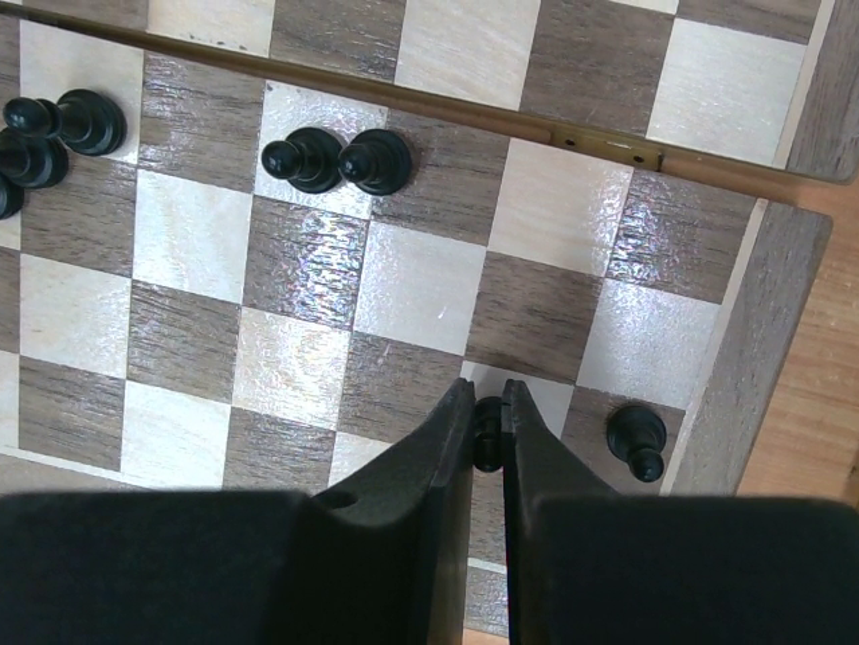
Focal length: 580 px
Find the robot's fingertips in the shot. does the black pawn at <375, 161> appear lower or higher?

Higher

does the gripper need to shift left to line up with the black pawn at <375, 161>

Yep

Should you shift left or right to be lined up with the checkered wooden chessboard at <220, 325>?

left

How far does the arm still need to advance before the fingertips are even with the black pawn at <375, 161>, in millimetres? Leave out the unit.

27

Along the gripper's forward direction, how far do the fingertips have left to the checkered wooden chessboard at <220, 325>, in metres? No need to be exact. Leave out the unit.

0.02

